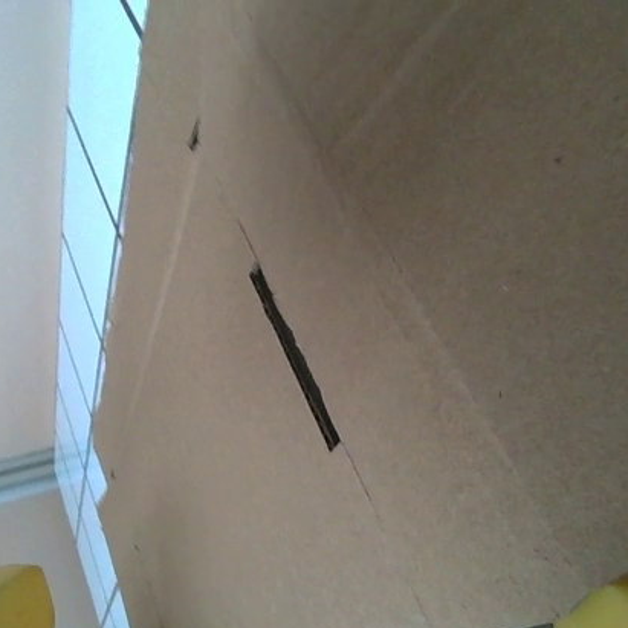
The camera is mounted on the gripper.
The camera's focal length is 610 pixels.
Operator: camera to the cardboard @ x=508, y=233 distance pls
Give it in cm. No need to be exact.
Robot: Approximately 10 centimeters.
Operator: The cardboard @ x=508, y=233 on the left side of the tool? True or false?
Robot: False.
